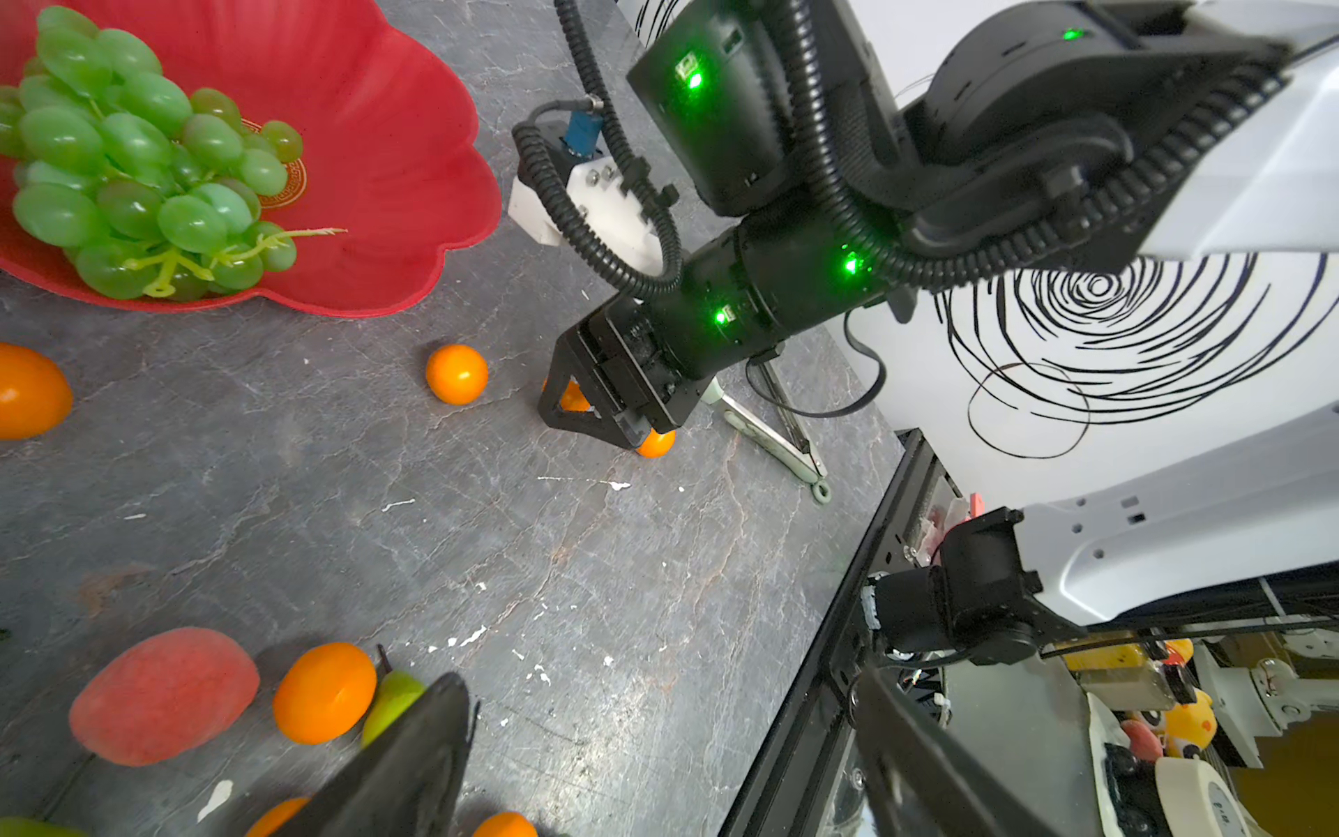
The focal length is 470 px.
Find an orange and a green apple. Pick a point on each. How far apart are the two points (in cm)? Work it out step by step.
Orange: at (323, 699), depth ≈ 17.7 cm
Green apple: at (397, 692), depth ≈ 19.4 cm
Gap across the image ≈ 2.0 cm
Depth gap = 19.4 − 17.7 = 1.7 cm
Distance = √(gap across the image² + depth gap²) = √(2.0² + 1.7²) = 2.6 cm
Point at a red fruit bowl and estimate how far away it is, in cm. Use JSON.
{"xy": [314, 65], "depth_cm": 29.4}
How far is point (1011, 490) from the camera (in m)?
0.615
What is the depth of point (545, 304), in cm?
35.1
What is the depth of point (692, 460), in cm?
37.5
